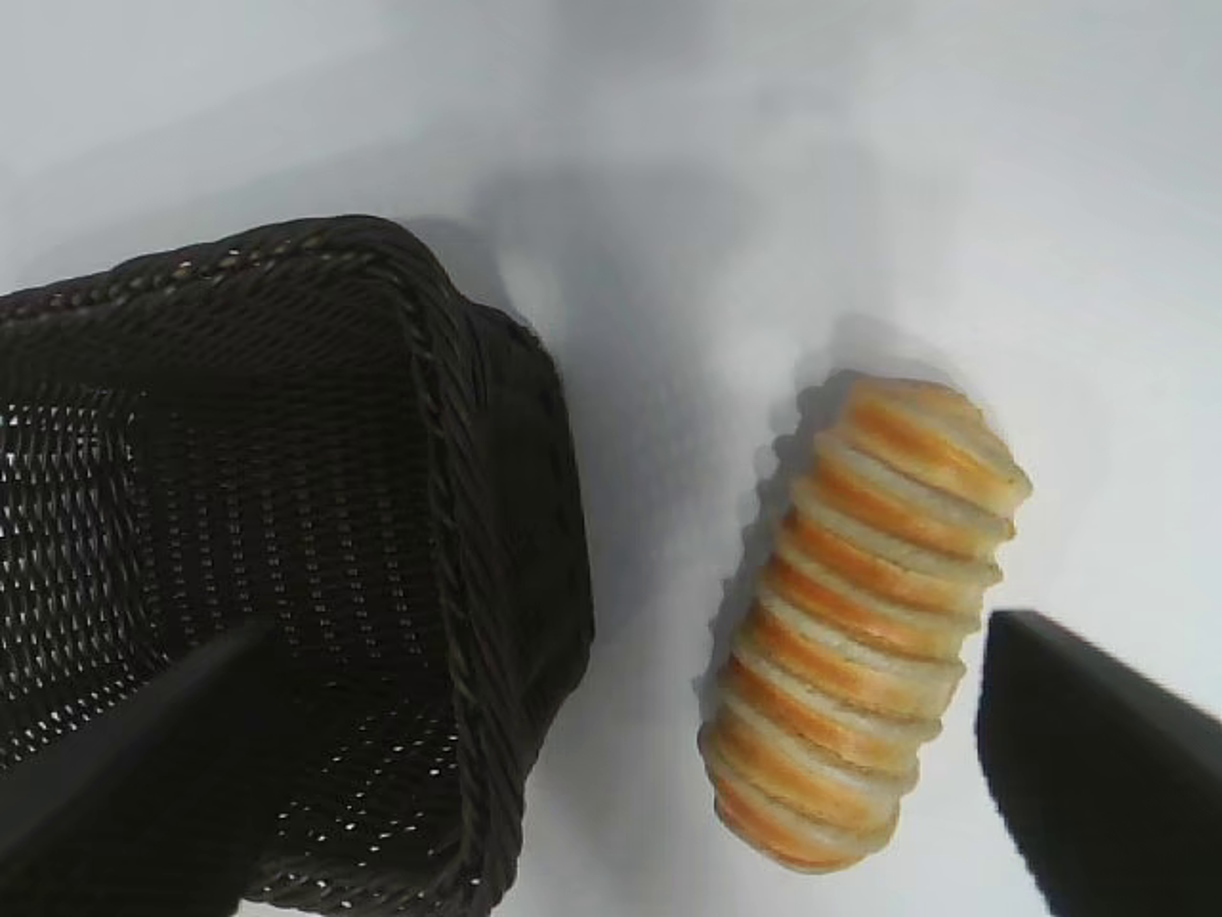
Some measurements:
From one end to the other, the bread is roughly 5 inches.
